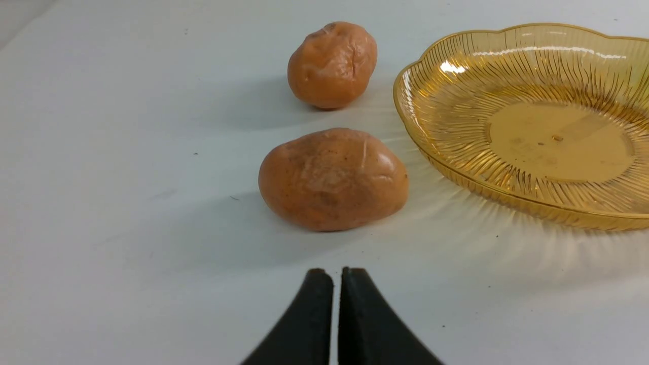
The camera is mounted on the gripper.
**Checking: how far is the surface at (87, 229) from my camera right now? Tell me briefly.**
The range from the camera to the surface at (87, 229) is 0.300 meters.

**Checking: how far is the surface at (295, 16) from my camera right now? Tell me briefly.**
The range from the camera to the surface at (295, 16) is 0.543 meters.

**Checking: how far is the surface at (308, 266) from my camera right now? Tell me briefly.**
The range from the camera to the surface at (308, 266) is 0.273 meters.

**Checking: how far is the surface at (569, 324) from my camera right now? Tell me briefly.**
The range from the camera to the surface at (569, 324) is 0.243 meters.

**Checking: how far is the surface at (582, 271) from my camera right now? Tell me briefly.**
The range from the camera to the surface at (582, 271) is 0.266 meters.

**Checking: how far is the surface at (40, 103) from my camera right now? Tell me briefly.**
The range from the camera to the surface at (40, 103) is 0.414 meters.

